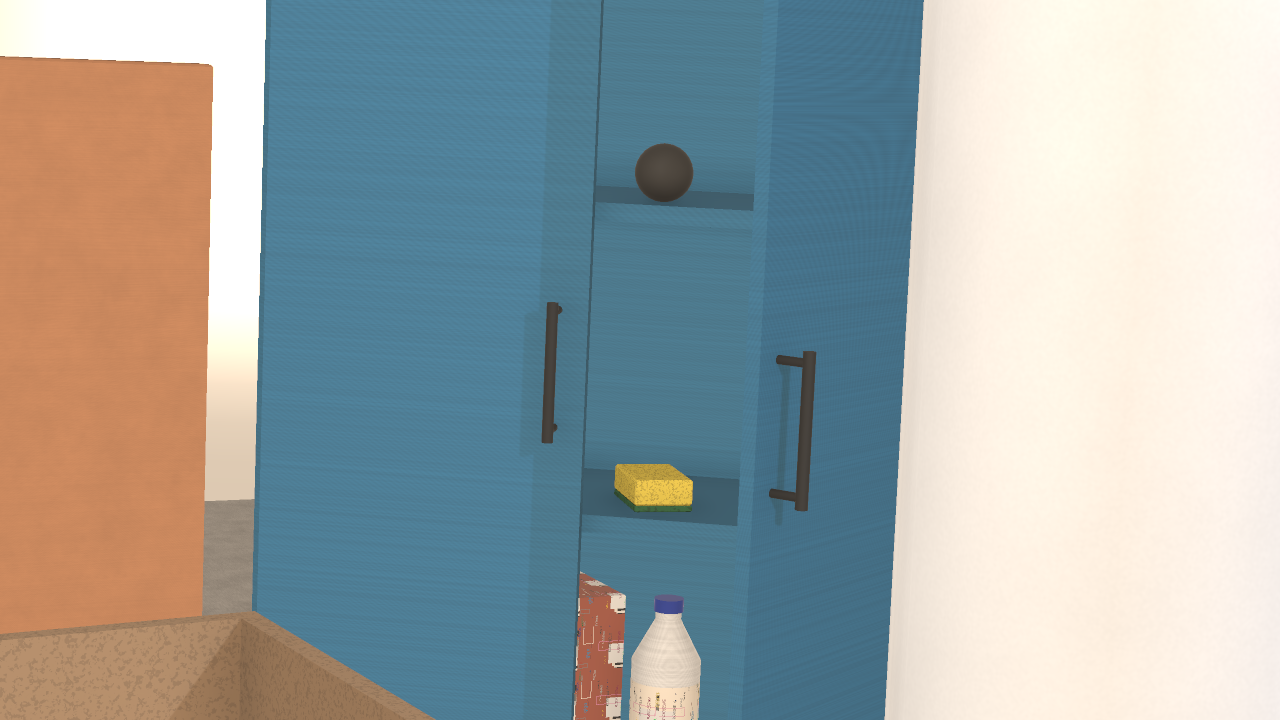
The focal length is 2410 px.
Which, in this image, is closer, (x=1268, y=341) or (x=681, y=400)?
(x=1268, y=341)

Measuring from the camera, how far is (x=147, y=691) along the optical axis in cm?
92.7

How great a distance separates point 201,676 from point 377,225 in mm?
1409

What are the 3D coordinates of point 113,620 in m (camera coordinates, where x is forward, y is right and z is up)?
(4.038, -0.882, -0.436)

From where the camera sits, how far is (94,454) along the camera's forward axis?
398.5 centimetres

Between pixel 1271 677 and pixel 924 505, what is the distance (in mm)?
57

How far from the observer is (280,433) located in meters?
2.363

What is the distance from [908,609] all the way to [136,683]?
1.971ft

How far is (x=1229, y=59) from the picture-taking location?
0.339 metres

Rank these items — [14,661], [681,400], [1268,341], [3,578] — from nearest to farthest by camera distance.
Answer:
[1268,341] < [14,661] < [681,400] < [3,578]

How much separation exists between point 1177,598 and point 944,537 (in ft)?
0.121

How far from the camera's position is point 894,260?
216.3 cm

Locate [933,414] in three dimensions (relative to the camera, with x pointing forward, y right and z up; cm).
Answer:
(36.9, 4.5, -0.8)

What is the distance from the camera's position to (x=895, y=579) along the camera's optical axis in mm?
389

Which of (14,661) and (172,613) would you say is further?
(172,613)

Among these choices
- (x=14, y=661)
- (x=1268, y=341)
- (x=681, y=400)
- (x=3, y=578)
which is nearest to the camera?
(x=1268, y=341)

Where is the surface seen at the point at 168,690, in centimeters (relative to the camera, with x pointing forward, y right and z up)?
(93.1, -18.2, -12.8)

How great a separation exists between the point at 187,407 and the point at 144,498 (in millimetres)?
168

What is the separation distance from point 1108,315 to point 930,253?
0.033 m

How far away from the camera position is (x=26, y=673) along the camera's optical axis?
0.901 meters

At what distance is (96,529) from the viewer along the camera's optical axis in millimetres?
4004

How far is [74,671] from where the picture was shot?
0.910m

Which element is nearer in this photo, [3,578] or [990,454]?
[990,454]
